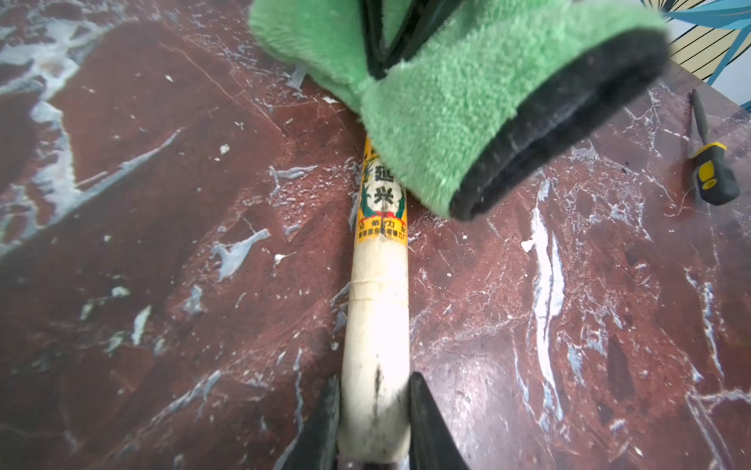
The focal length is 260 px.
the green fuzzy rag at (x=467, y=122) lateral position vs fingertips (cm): right 3.0
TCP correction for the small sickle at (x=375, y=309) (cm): right 0.0 and up 2.4
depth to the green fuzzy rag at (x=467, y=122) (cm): 8.5
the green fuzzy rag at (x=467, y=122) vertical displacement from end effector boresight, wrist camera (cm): up 8.0
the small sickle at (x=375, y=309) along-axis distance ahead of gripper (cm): 0.9
